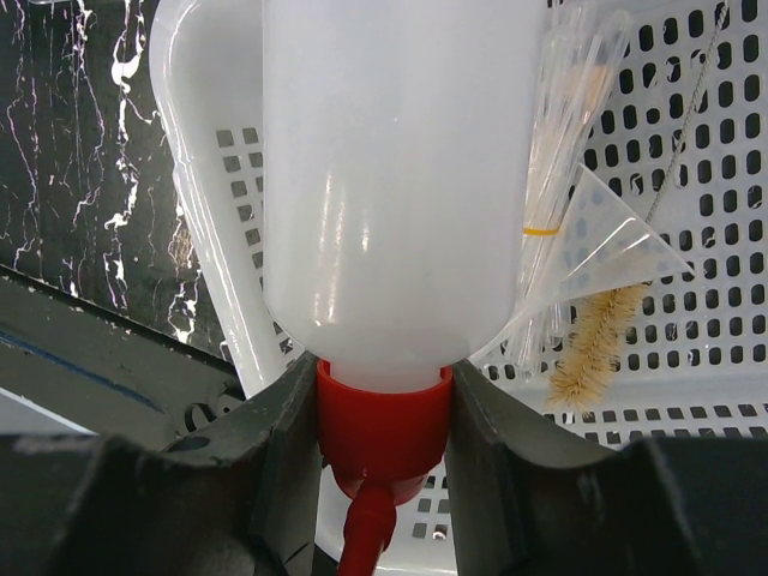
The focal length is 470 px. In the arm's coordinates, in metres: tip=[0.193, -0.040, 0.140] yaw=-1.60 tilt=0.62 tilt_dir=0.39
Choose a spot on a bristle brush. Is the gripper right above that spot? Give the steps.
Bristle brush: at (593, 341)
Spot straight below the gripper: (449, 259)
Gap right in the image ~ 0.078 m
Gap up in the image ~ -0.033 m
Image right, in the arm's axes = (cos(yaw), sin(yaw)) = (cos(-1.60), sin(-1.60)) = (-0.029, -1.000)
Image up, in the arm's axes = (-sin(yaw), cos(yaw)) = (1.000, -0.029)
Move = gap right * image right + gap up * image up = 0.078 * (-0.029, -1.000) + (-0.033) * (1.000, -0.029) = (-0.035, -0.077) m
Goal = tip + move = (0.193, -0.040) + (-0.035, -0.077) = (0.158, -0.117) m
Distance to move = sqrt((-0.035)**2 + (-0.077)**2) = 0.085 m
Lined up (within 0.02 m)? 0.085 >= 0.02, so no
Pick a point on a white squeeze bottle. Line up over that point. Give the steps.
White squeeze bottle: at (384, 180)
Spot straight below the gripper: (449, 259)
Gap right in the image ~ 0.016 m (measured parallel to the ground, though from here the point appears left of the landing spot)
Gap up in the image ~ 0.059 m
Image right, in the arm's axes = (cos(yaw), sin(yaw)) = (cos(-1.60), sin(-1.60)) = (-0.029, -1.000)
Image up, in the arm's axes = (-sin(yaw), cos(yaw)) = (1.000, -0.029)
Move = gap right * image right + gap up * image up = 0.016 * (-0.029, -1.000) + 0.059 * (1.000, -0.029) = (0.059, -0.018) m
Goal = tip + move = (0.193, -0.040) + (0.059, -0.018) = (0.252, -0.058) m
Distance to move = sqrt(0.059**2 + (-0.018)**2) = 0.062 m
Lined up already (within 0.02 m)? 0.062 >= 0.02, so no
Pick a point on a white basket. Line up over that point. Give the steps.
White basket: at (708, 144)
Spot straight below the gripper: (449, 259)
Gap right in the image ~ 0.118 m
Gap up in the image ~ 0.063 m
Image right, in the arm's axes = (cos(yaw), sin(yaw)) = (cos(-1.60), sin(-1.60)) = (-0.029, -1.000)
Image up, in the arm's axes = (-sin(yaw), cos(yaw)) = (1.000, -0.029)
Move = gap right * image right + gap up * image up = 0.118 * (-0.029, -1.000) + 0.063 * (1.000, -0.029) = (0.060, -0.120) m
Goal = tip + move = (0.193, -0.040) + (0.060, -0.120) = (0.253, -0.160) m
Distance to move = sqrt(0.060**2 + (-0.120)**2) = 0.134 m
Lined up already (within 0.02 m)? 0.134 >= 0.02, so no
